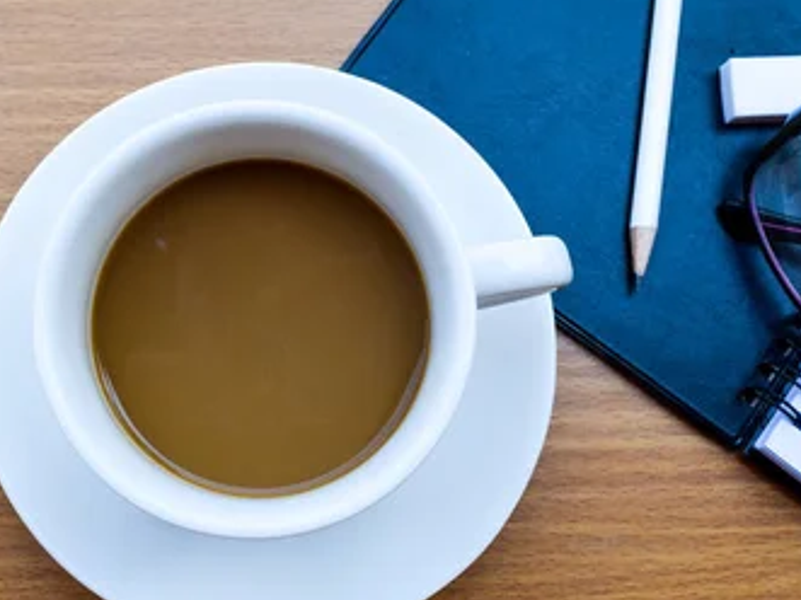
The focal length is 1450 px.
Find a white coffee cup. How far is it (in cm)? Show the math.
Position in the image: (320, 151)
Endpoints: (35, 339), (567, 257)
Size in pixels = sqrt((567 - 35)**2 + (339 - 257)**2) = 538 px
Physical size ~ 12.1 cm
Depth = focal length * physical size / size in pixels = 1450 * 12.1 / 538 = 32.6 cm
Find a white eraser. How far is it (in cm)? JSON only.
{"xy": [799, 85], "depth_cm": 39.5}
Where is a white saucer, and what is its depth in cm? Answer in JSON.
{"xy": [267, 567], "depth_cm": 36.0}
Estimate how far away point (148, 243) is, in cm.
35.5
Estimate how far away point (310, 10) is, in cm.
39.6
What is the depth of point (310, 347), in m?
0.354
